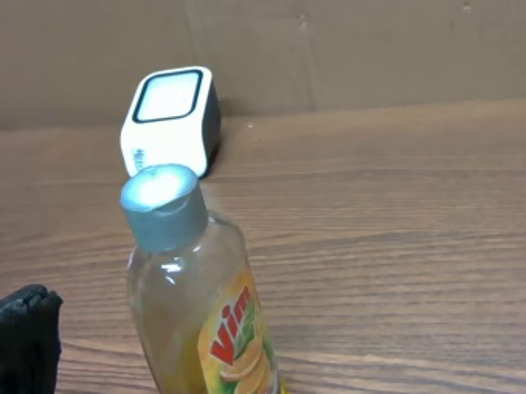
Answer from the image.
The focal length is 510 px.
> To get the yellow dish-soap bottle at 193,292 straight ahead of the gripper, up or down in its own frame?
It's down.
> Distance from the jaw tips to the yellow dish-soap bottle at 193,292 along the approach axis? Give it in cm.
Estimated 9.2cm.
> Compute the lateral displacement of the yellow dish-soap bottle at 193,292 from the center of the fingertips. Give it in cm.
5.5cm left, approximately.
